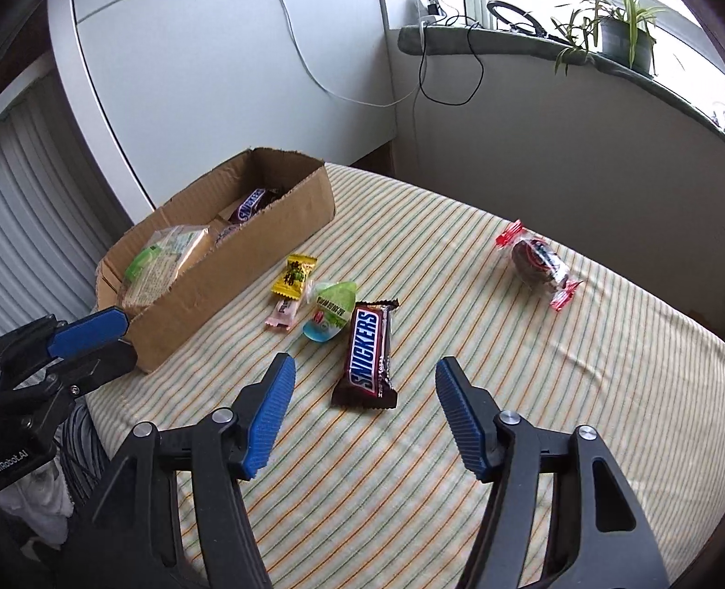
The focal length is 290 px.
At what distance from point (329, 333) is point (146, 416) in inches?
7.13

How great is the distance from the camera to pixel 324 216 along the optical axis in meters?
0.282

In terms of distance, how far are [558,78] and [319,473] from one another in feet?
2.203

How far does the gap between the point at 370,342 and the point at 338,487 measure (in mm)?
96

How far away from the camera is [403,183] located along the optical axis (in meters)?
0.321

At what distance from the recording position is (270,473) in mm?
151

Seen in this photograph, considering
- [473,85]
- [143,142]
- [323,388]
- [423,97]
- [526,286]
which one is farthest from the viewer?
[423,97]

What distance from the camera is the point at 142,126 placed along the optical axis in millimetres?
258

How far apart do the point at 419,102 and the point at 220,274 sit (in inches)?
24.66

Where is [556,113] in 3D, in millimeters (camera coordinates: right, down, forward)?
(381, -352, 379)

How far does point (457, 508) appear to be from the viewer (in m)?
0.124

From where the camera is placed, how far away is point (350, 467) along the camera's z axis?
150 mm

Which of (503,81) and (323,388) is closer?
(323,388)

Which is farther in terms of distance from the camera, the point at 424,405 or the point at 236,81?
the point at 236,81

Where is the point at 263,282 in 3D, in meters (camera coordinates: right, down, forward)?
(-0.092, -0.011, 0.256)

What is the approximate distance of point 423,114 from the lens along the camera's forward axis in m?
0.589

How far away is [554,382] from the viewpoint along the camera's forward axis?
0.522 feet

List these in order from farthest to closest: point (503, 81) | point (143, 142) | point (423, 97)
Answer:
point (423, 97) → point (503, 81) → point (143, 142)

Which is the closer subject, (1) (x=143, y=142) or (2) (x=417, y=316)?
(2) (x=417, y=316)

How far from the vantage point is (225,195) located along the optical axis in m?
0.336

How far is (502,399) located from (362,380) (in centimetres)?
9.3

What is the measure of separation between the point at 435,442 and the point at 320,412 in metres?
0.076

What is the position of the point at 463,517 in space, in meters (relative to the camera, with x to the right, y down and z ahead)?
(0.058, 0.129, 0.120)
